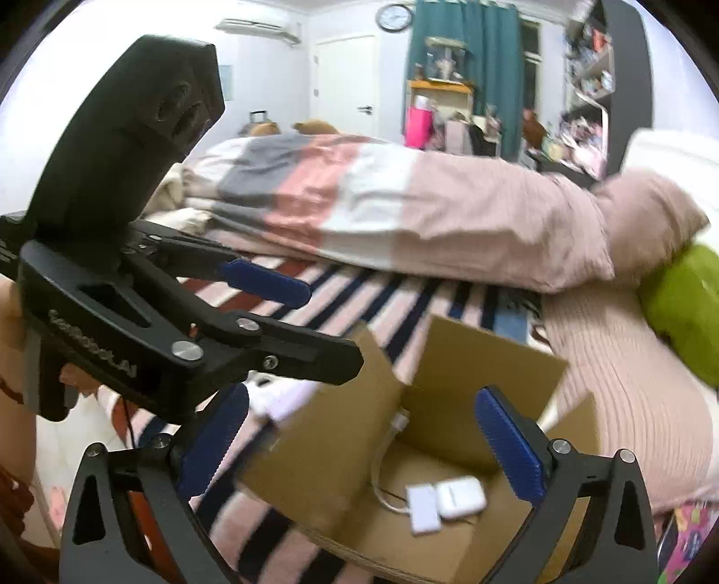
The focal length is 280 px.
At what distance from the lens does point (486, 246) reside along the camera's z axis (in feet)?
1.486

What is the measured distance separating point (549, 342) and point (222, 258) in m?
0.512

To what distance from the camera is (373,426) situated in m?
0.210

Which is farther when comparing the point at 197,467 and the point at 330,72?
the point at 330,72

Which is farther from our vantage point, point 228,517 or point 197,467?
point 228,517

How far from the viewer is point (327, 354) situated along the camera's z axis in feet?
0.335

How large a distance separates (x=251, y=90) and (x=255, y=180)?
8.187 feet

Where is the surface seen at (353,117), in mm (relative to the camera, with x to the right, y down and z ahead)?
(-53, -2222, 2702)

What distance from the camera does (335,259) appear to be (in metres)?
0.616

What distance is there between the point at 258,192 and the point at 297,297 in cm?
55.8

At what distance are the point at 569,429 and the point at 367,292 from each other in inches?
17.32

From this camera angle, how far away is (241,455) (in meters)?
0.271

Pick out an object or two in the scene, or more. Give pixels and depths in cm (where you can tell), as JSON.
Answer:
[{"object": "open cardboard box", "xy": [342, 431], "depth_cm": 17.9}, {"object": "green plush", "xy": [683, 304]}]

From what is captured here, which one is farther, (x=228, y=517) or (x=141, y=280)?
(x=228, y=517)

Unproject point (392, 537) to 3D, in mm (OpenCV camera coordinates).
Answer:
(34, 227, 199)

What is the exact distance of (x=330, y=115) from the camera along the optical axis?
2.807 meters

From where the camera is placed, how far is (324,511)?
170 mm

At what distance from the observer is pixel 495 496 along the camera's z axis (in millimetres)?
200
